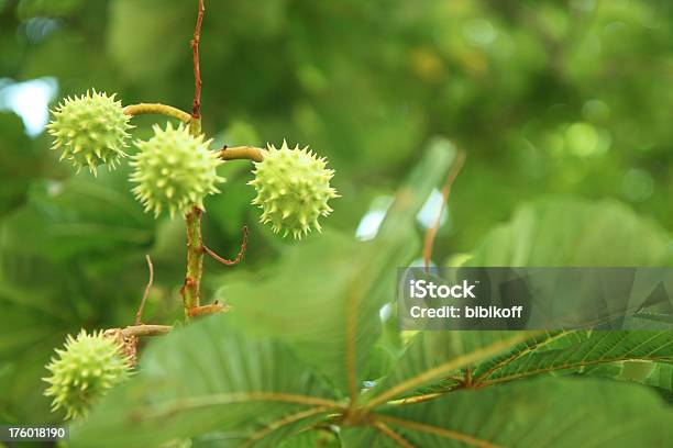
For the palmate green leaf at (338, 286) versus the curved branch at (157, 111), closer to the camera is the palmate green leaf.
The spot at (191, 372) lies at roughly 45.6 centimetres from the camera.
Measured from the camera, the farther of the spiky husk at (293, 189) and the spot at (483, 275) is the spiky husk at (293, 189).
Measured from the camera, the farther of the spot at (594, 282) and the brown twig at (439, 216) is the brown twig at (439, 216).
Relative to the camera, the spot at (113, 365) sits at a depth of 55.2 centimetres.
Measured point to point, the palmate green leaf at (338, 286) and the curved branch at (157, 111) are 18.5 centimetres apart.
